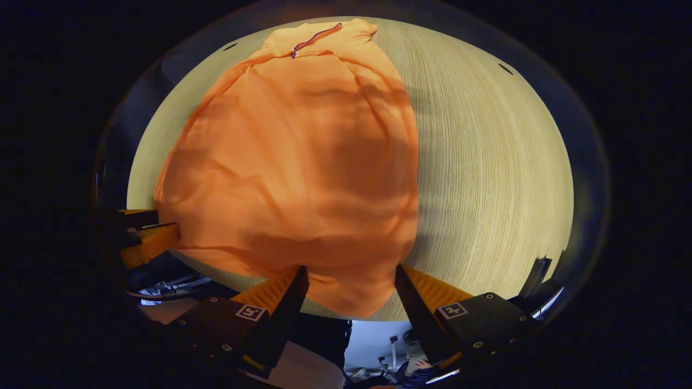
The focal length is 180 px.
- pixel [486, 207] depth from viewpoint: 13.3 cm
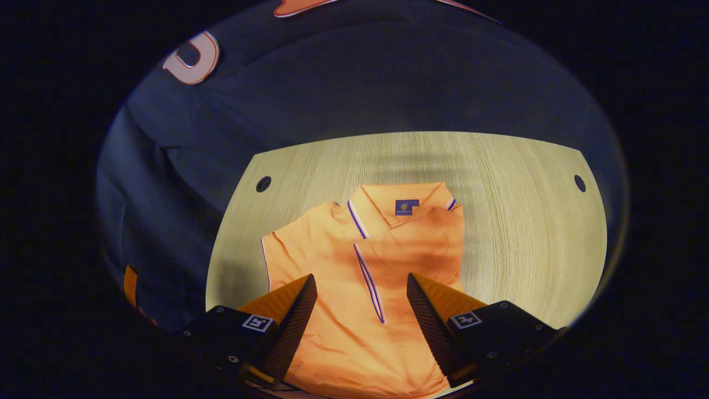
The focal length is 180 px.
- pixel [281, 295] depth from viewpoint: 10.2 cm
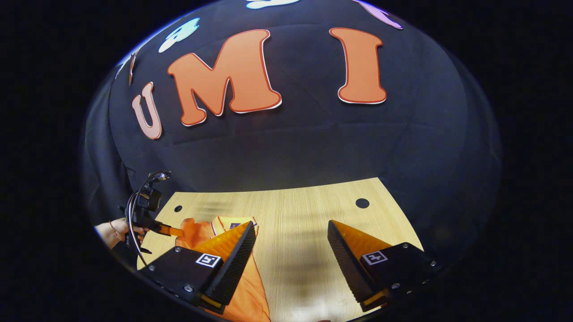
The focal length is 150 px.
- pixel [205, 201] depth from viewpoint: 59.2 cm
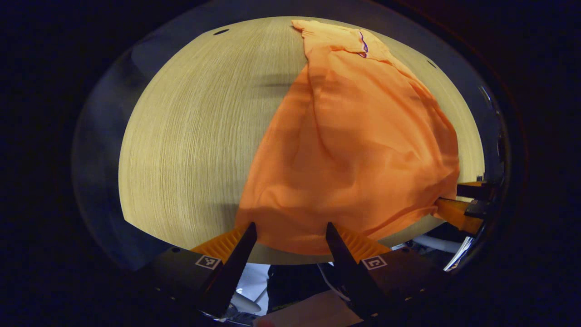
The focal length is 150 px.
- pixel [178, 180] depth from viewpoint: 15.3 cm
